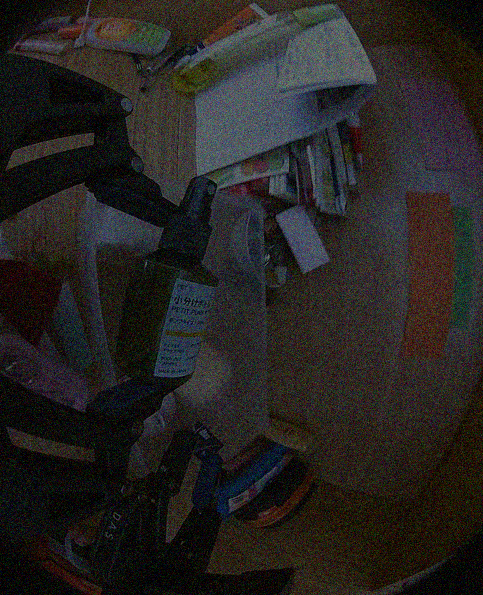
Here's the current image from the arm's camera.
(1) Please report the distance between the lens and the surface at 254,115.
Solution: Somewhere near 174 millimetres.
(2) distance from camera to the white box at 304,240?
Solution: Its depth is about 231 millimetres.
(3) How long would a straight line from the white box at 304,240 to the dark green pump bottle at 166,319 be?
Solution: Roughly 187 millimetres in a straight line.
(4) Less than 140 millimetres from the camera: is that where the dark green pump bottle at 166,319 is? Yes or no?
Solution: yes
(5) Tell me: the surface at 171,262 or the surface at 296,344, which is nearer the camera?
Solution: Closer: the surface at 171,262
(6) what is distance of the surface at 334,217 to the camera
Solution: It's about 269 millimetres away.
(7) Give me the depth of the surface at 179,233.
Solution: It's 90 millimetres away.
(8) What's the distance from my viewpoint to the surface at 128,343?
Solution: Looks like 89 millimetres.
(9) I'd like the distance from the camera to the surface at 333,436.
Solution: The surface at 333,436 sits about 325 millimetres away.
